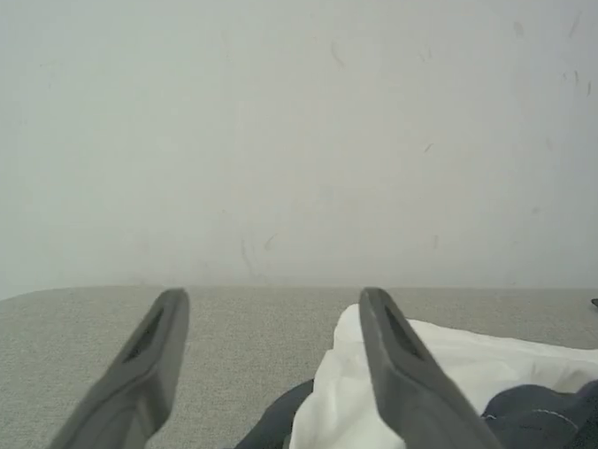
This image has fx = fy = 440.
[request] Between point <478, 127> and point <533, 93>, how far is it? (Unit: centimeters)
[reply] 7.2
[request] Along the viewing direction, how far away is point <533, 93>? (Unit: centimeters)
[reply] 52.3
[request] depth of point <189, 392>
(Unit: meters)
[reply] 0.303
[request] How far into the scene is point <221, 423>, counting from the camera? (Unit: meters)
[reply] 0.277
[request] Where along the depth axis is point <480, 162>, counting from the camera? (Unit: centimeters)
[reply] 55.9
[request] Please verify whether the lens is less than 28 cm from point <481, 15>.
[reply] no
